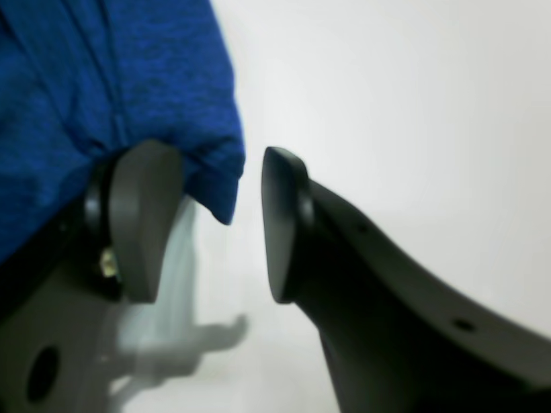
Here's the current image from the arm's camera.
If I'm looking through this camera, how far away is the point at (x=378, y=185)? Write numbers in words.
eighteen centimetres
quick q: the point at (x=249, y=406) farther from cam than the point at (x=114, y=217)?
yes
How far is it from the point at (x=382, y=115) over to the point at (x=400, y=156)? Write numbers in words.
two centimetres
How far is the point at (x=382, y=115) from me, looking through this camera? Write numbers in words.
eighteen centimetres
